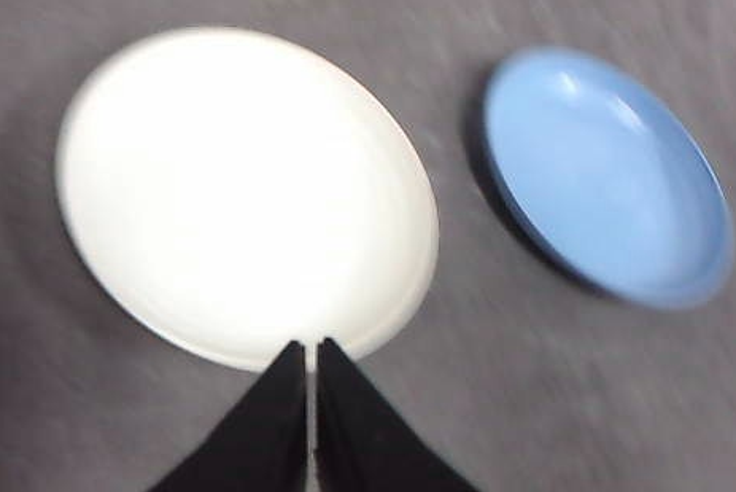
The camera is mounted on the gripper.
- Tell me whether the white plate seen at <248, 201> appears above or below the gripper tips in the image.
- The white plate seen at <248, 201> appears above the gripper tips in the image.
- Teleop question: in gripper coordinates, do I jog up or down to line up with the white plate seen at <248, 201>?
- It's down.
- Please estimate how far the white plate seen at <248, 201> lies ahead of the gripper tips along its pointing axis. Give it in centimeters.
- Close to 26.3 cm.
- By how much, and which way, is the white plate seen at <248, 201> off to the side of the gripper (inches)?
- 1.4 in left or so.
